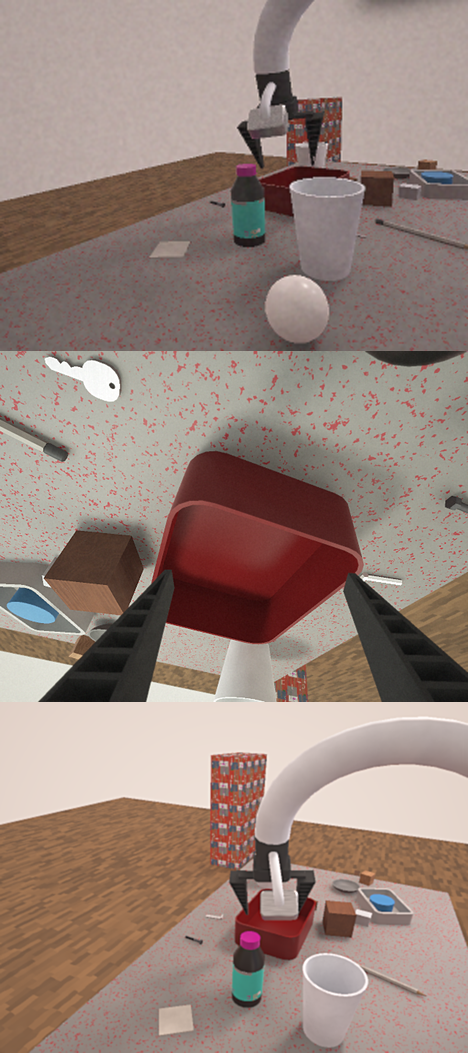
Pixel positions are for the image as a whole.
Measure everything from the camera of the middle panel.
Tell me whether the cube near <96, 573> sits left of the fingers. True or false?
true
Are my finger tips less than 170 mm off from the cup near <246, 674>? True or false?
false
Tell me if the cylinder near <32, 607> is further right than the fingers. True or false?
false
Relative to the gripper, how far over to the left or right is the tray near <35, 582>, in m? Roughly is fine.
That's 0.25 m left.
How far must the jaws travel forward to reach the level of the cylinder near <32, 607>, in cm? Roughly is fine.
Roughly 12 cm ahead of the tips.
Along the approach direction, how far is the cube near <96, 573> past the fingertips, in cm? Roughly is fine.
8 cm more.
